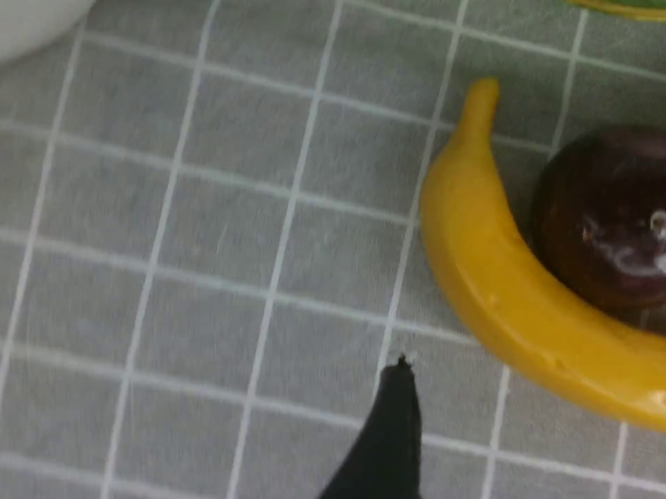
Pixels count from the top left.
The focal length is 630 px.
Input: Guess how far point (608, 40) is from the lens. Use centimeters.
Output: ~25.3 cm
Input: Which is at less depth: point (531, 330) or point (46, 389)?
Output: point (531, 330)
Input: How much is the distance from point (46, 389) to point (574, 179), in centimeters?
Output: ~21.2 cm
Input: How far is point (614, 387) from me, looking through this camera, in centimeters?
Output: ~20.9 cm
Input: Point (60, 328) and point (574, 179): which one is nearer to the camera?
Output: point (574, 179)
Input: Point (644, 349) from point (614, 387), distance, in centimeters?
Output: ~1.7 cm
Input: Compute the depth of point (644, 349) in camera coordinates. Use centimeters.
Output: ~21.1 cm
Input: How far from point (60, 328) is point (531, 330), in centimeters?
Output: ~17.9 cm
